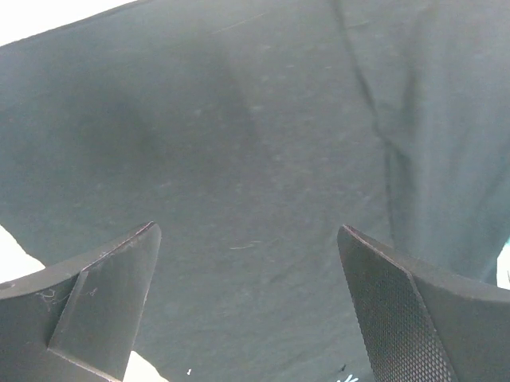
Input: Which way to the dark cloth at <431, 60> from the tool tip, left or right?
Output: right
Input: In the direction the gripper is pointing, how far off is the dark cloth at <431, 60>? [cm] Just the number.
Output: 11.2
